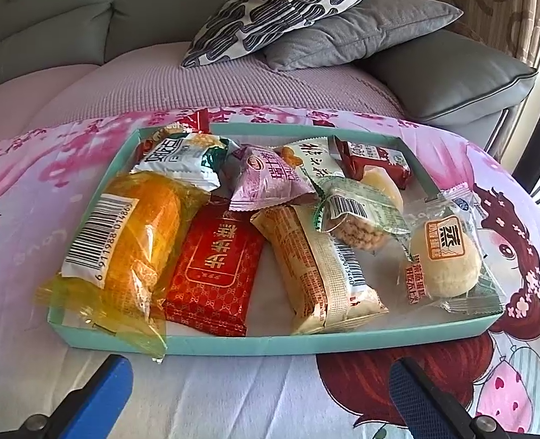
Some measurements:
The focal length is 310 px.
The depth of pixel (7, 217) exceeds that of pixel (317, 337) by 0.084 metres.
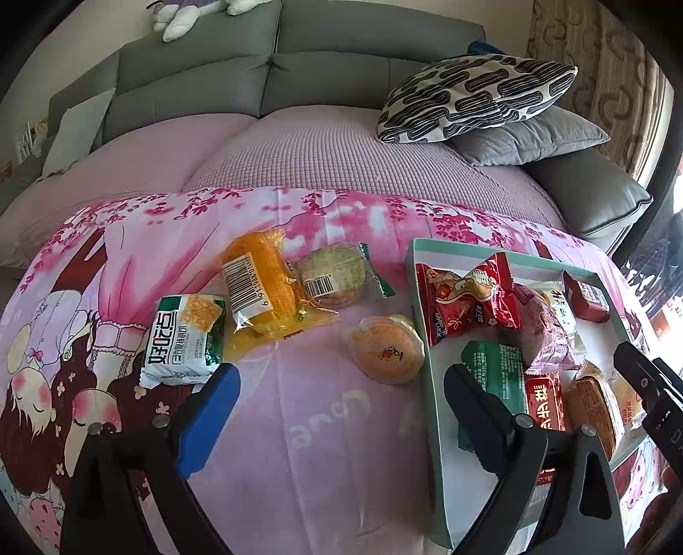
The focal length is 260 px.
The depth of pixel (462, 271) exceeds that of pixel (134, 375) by 0.086 metres.
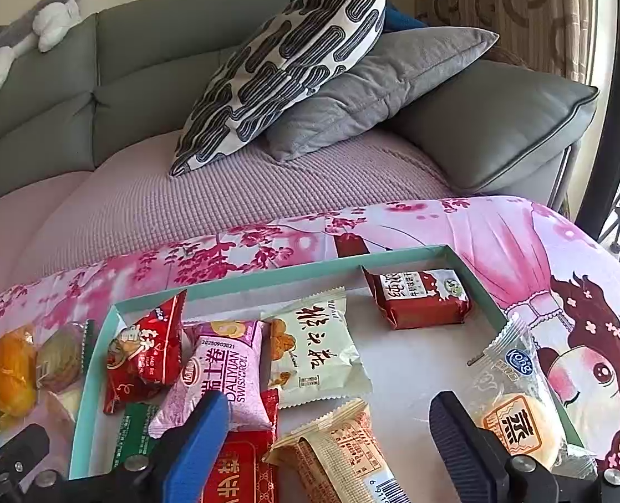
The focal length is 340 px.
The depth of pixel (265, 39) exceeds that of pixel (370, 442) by 0.269 metres.
